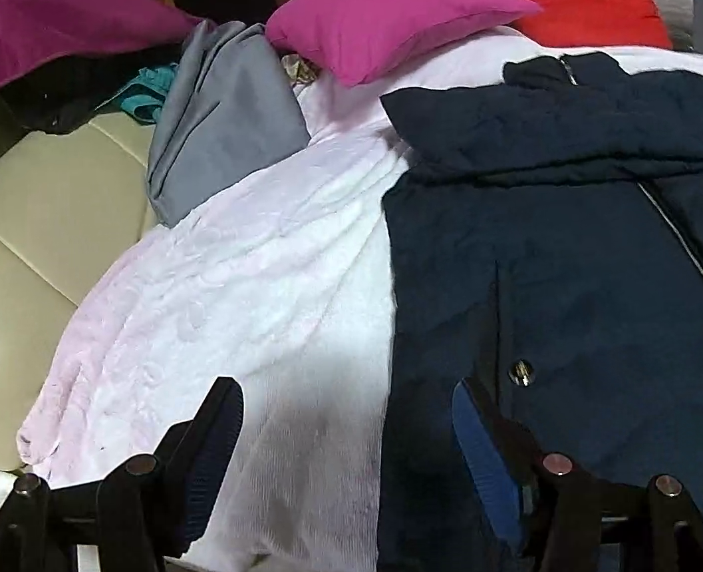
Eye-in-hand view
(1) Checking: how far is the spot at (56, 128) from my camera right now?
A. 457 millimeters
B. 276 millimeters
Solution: A. 457 millimeters
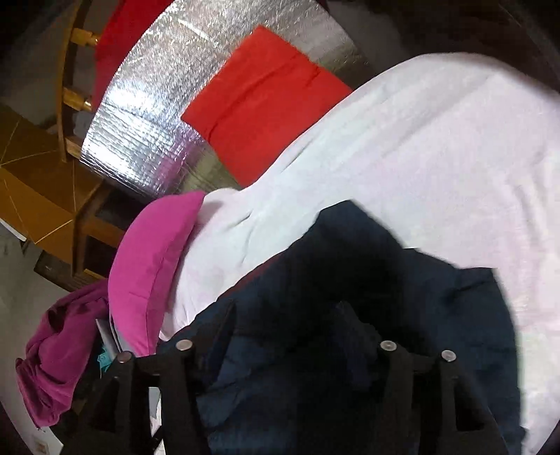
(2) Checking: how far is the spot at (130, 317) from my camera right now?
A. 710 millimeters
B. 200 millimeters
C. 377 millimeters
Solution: C. 377 millimeters
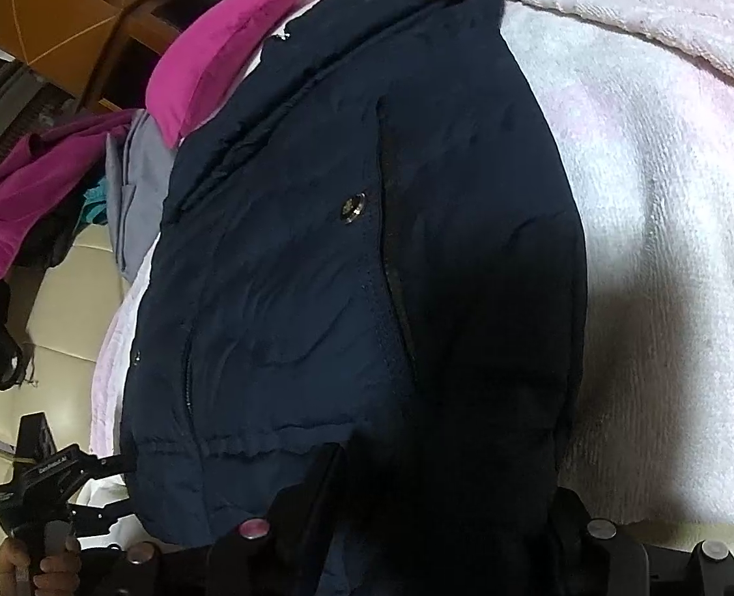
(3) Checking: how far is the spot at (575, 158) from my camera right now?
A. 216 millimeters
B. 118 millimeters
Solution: B. 118 millimeters
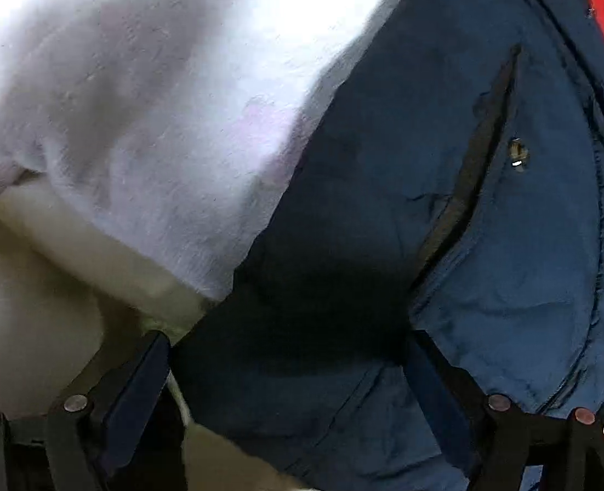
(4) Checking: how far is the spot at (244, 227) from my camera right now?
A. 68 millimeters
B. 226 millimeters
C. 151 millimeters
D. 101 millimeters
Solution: D. 101 millimeters
